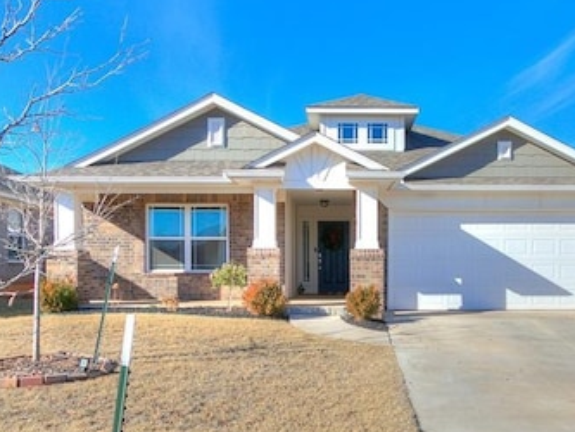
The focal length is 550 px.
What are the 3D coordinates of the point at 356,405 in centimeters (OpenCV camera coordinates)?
(79, 209, 626)

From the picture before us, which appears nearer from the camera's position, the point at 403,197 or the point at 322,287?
the point at 403,197

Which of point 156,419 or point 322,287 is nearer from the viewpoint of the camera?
point 156,419

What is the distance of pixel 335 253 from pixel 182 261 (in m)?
4.29

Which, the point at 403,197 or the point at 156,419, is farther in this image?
the point at 403,197

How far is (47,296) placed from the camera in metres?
12.7

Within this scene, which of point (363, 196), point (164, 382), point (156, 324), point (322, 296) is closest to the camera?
point (164, 382)

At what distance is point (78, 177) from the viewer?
13632mm

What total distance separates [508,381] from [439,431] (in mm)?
2316

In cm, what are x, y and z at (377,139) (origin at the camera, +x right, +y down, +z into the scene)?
(276, -235, 1646)

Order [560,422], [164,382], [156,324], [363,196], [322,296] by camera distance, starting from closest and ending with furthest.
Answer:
[560,422]
[164,382]
[156,324]
[363,196]
[322,296]

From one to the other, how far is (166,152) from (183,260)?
2859 millimetres

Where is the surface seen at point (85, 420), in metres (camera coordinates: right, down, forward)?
(-1.98, 2.03, 5.99)

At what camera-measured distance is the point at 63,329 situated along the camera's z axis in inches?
412

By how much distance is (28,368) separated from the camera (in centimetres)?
773

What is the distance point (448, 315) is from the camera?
41.0ft

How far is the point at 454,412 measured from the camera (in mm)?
6158

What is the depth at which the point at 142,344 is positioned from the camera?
29.6 ft

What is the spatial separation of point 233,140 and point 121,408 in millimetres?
12516

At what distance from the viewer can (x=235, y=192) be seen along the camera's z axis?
14.2 meters

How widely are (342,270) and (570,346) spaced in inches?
295

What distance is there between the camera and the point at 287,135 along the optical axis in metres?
14.5

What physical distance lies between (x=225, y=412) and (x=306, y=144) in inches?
290
